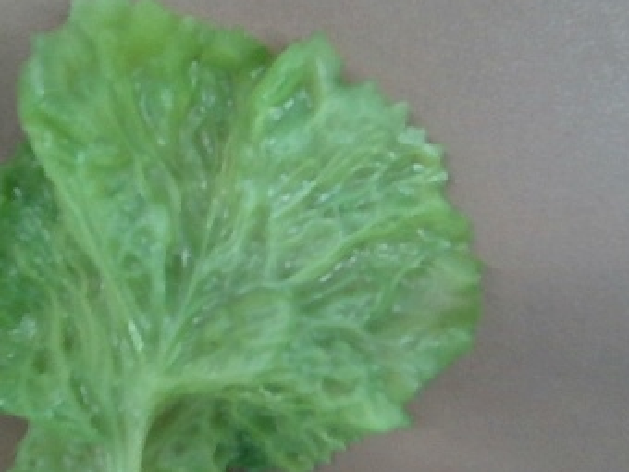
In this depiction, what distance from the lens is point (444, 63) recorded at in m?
0.163

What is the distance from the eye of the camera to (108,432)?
0.492ft

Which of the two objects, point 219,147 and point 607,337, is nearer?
point 219,147

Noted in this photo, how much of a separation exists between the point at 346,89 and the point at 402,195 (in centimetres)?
2.6

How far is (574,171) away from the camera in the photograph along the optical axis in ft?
0.558

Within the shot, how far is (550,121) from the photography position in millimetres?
167

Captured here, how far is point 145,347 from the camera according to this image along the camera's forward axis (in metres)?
0.148

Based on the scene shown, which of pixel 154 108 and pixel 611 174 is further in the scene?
pixel 611 174

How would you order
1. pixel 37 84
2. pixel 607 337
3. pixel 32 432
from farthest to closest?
1. pixel 607 337
2. pixel 32 432
3. pixel 37 84

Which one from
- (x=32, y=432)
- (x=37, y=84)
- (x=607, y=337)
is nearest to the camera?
(x=37, y=84)

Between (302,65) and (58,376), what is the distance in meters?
0.085

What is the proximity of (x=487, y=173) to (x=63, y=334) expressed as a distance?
0.339 feet

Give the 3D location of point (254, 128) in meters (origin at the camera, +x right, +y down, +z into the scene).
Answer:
(-0.012, -0.022, 0.146)

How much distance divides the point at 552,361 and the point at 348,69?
88 millimetres

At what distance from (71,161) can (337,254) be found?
5.8cm

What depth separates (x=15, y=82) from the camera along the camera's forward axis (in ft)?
0.518

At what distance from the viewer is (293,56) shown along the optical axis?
0.147m

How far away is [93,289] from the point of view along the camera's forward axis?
0.501 ft

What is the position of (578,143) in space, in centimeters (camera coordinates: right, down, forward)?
(6.0, -2.1, 16.9)

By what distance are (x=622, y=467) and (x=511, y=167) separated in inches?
3.39

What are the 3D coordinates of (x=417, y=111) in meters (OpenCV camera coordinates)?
(0.023, -0.028, 0.165)

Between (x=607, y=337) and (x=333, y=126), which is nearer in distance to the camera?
(x=333, y=126)

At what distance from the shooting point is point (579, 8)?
0.530ft
